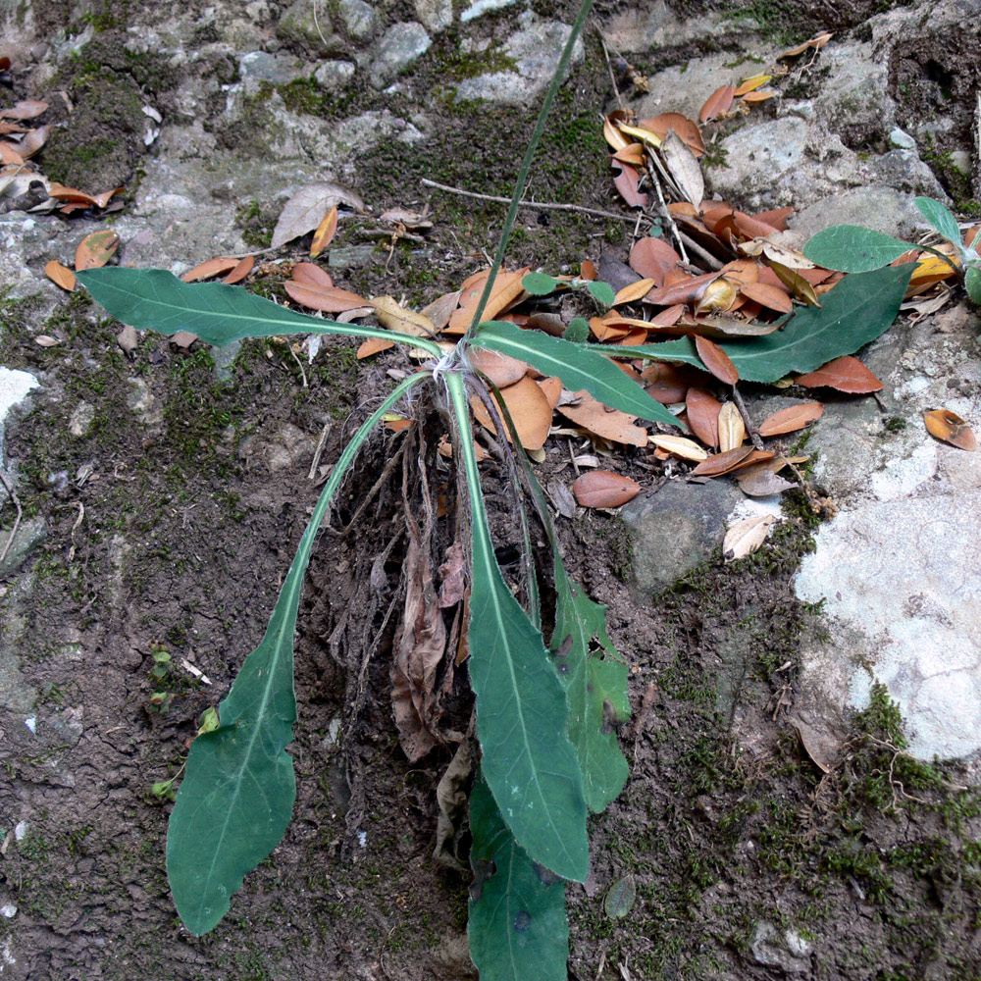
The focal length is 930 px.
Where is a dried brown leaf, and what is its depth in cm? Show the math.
Pixel: (791, 419)
Edges: (759, 431), (823, 406)
Size in the image = sqrt((823 - 759)^2 + (431 - 406)^2) = 69 px
Actual size: about 2.6 cm
Distance = focal length * actual size / size in the image = 930 * 2.6 / 69 = 35.0 cm
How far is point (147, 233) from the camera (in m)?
0.422
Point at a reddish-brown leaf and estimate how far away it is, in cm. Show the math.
Pixel: (842, 377)
Edges: (798, 376), (881, 383)
Size in the image = sqrt((881 - 798)^2 + (383 - 376)^2) = 83 px
Actual size: about 3.2 cm
Distance = focal length * actual size / size in the image = 930 * 3.2 / 83 = 35.9 cm
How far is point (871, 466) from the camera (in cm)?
33.2
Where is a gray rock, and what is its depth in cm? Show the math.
Pixel: (862, 212)
Edges: (788, 220), (918, 211)
Size in the image = sqrt((918 - 788)^2 + (220 - 211)^2) = 130 px
Actual size: about 5.5 cm
Distance = focal length * actual size / size in the image = 930 * 5.5 / 130 = 39.3 cm
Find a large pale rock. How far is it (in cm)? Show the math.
Pixel: (527, 65)
Edges: (457, 100), (571, 28)
Size in the image = sqrt((571 - 457)^2 + (100 - 28)^2) = 135 px
Actual size: about 6.4 cm
Distance = focal length * actual size / size in the image = 930 * 6.4 / 135 = 44.1 cm
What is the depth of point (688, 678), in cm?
32.5
